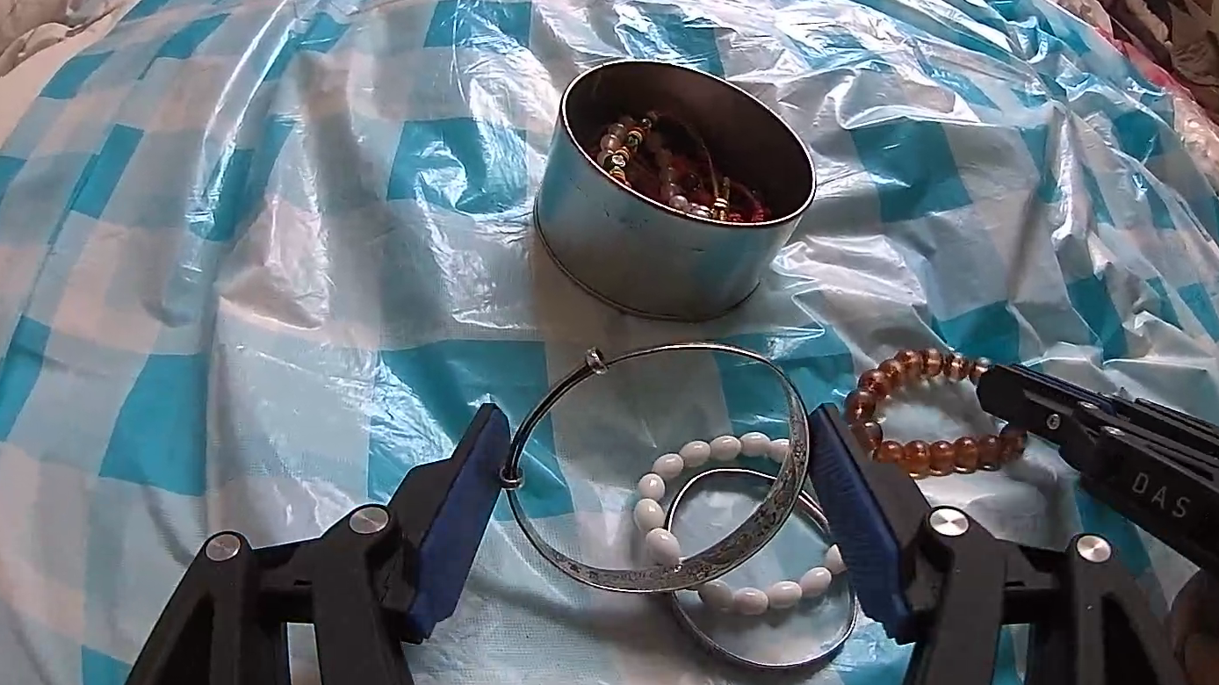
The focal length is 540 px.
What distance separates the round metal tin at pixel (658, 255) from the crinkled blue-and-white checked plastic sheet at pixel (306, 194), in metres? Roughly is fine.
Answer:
About 0.14 metres.
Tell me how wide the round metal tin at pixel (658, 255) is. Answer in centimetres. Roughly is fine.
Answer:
About 9 centimetres.
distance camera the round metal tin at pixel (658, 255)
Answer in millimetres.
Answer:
About 173 millimetres.
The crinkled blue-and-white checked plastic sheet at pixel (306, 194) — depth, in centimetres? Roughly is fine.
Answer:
About 18 centimetres.
